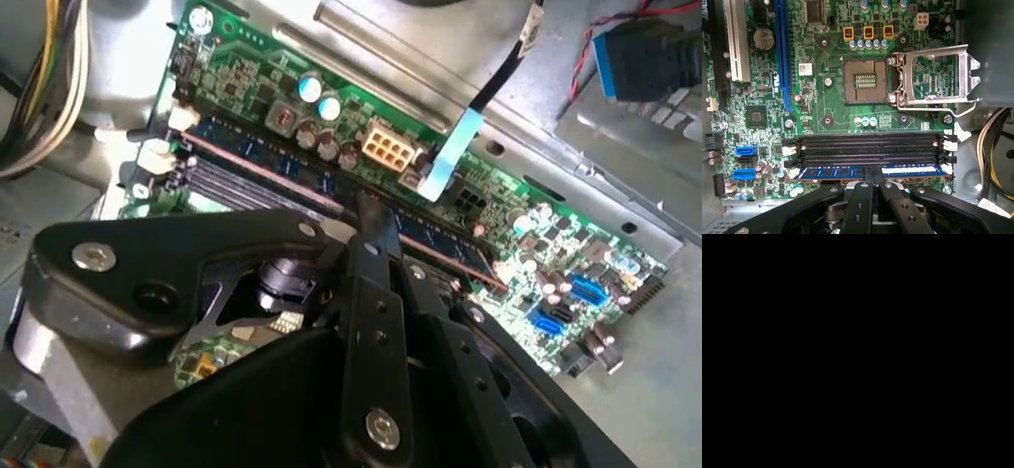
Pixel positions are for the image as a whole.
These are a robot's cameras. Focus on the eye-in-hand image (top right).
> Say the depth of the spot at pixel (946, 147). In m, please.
0.177
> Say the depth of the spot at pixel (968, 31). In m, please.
0.175
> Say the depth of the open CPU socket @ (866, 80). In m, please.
0.185
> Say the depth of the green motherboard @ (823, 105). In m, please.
0.189
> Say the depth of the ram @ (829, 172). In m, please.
0.177
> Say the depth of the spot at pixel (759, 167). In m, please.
0.184
